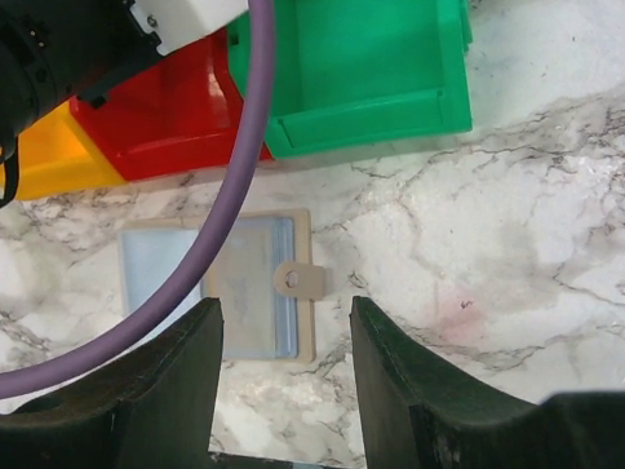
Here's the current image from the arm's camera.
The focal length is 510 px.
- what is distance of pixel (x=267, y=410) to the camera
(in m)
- Looks like 0.351m.
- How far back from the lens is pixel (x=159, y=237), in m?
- It's about 0.367m away.
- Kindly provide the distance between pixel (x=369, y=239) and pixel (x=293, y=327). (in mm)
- Around 78mm.
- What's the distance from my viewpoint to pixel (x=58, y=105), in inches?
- Around 9.0in.
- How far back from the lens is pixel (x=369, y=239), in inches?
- Looks like 12.8in.
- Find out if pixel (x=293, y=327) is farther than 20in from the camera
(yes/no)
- no
